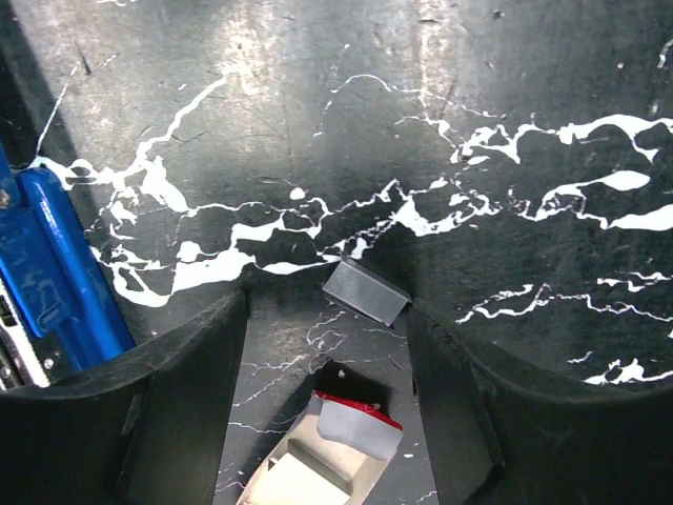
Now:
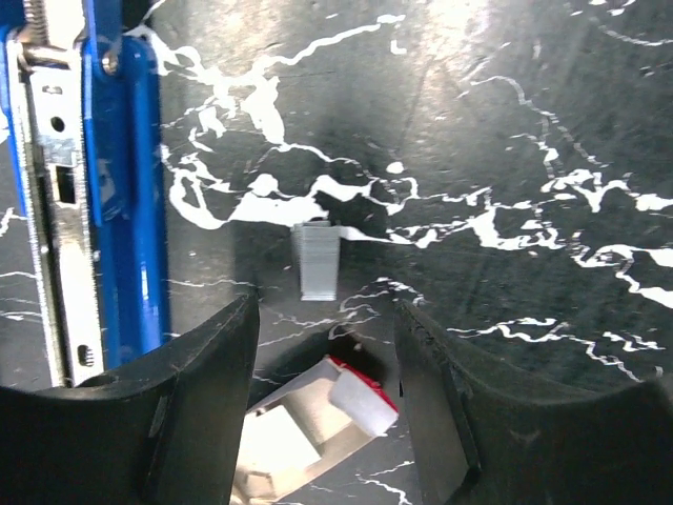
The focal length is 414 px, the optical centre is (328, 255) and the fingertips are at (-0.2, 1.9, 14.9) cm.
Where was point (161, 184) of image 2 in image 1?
[105, 281]
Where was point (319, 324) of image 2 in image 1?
[294, 363]
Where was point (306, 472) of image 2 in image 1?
out of view
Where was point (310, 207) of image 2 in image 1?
[238, 257]
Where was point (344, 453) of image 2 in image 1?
[368, 486]
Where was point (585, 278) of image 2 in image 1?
[543, 231]
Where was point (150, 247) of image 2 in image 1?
[111, 340]
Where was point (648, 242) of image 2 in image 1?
[593, 172]
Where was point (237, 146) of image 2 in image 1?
[152, 226]
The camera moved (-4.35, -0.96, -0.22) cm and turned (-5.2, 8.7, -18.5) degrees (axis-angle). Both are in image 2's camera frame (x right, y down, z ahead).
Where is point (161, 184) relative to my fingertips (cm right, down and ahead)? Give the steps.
In image 1: (105, 281)
Lens distortion: small
Corrected for the turn = (105, 281) rotated by (5.2, -8.7, 18.5) degrees = (25, 154)
Shift in x = 25 - 161 = -136 px
Pixels from centre = 25 - 328 = -303 px
Depth = (focal length · move right - pixels from centre · move ahead) / shift = (414 · (-4.35) - (-303) · (-0.22)) / (-136) = (-1800.9 - 66.66) / (-136) = -1867.56 / (-136) = 13.7 cm
Right of the camera = (x - centre x) · depth / focal length = (161 - 328) · 13.7 / 414 = -5.5 cm
Down from the camera = (y - centre y) · depth / focal length = (184 - 255) · 13.7 / 414 = -2.3 cm
Offset = (right, down, depth) - fingertips = (-5.5, -2.3, 13.7) - (-0.2, 1.9, 14.9) = (-5.3, -4.2, -1.2) cm
Is that point where the fingertips would close? no
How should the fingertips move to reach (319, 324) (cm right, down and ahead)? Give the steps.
In image 1: (294, 363)
Lens distortion: small
Corrected for the turn = (294, 363) rotated by (5.2, -8.7, 18.5) degrees = (204, 300)
Shift in x = 204 - 319 = -115 px
Pixels from centre = 204 - 328 = -124 px
Depth = (focal length · move right - pixels from centre · move ahead) / shift = (414 · (-4.35) - (-124) · (-0.22)) / (-115) = (-1800.9 - 27.28) / (-115) = -1828.18 / (-115) = 15.9 cm
Right of the camera = (x - centre x) · depth / focal length = (319 - 328) · 15.9 / 414 = -0.3 cm
Down from the camera = (y - centre y) · depth / focal length = (324 - 255) · 15.9 / 414 = 2.7 cm
Offset = (right, down, depth) - fingertips = (-0.3, 2.7, 15.9) - (-0.2, 1.9, 14.9) = (-0.1, 0.8, 1.0) cm
Is that point where the fingertips would close? maybe
